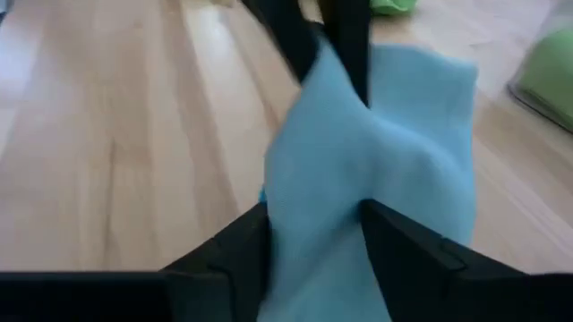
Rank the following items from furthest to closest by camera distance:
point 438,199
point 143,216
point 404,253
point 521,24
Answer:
1. point 521,24
2. point 143,216
3. point 438,199
4. point 404,253

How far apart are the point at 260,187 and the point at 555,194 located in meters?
0.194

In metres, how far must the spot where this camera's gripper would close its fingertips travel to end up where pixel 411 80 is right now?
0.067

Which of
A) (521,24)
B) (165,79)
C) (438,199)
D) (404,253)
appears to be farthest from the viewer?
(521,24)

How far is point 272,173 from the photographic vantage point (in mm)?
91

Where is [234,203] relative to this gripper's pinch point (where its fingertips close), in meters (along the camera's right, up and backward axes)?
(-0.043, -0.006, -0.067)

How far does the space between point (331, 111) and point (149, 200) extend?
5.31 inches

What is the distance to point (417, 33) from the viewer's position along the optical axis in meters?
0.323

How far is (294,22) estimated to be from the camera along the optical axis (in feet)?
0.274

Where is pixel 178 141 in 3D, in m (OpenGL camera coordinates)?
(-0.078, 0.015, -0.206)

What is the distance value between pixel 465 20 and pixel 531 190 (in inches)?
10.07

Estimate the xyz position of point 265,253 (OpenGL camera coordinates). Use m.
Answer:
(-0.007, -0.028, -0.090)

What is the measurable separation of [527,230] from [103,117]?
297mm

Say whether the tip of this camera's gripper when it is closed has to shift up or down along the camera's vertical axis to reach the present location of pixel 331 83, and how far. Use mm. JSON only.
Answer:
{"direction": "up", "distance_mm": 42}

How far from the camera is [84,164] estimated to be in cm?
19.0

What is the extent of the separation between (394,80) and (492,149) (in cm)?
14.7

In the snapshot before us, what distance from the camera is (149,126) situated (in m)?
0.214

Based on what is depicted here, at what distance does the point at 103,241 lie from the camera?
0.515 feet

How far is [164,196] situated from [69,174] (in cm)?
6.6

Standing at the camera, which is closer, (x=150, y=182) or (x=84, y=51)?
(x=150, y=182)

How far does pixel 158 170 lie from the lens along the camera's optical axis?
189 millimetres

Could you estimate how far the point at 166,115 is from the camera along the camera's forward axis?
0.222 meters

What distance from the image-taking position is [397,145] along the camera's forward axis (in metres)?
0.098

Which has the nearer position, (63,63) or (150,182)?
(150,182)

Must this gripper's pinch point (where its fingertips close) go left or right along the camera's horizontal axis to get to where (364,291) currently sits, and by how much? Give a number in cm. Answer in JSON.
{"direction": "right", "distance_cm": 2.0}

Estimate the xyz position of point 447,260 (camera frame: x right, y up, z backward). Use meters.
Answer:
(0.034, -0.021, -0.062)

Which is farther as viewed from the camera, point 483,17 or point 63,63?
point 483,17
